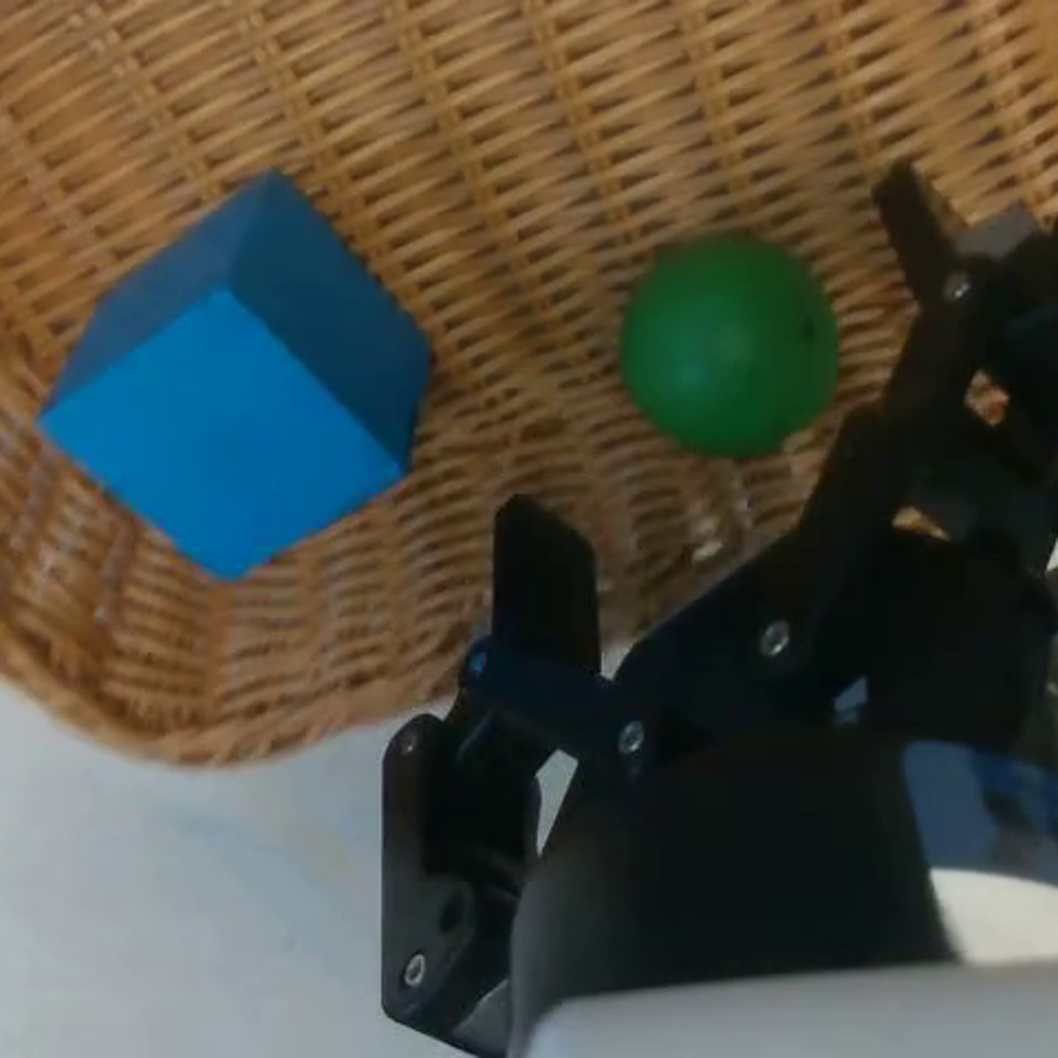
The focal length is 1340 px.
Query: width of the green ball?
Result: 4.2 cm
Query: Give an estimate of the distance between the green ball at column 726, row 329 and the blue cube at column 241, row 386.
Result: 9.0 cm
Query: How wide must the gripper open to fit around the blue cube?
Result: 6.7 cm
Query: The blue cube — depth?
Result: 24.3 cm
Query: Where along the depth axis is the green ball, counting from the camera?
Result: 25.3 cm
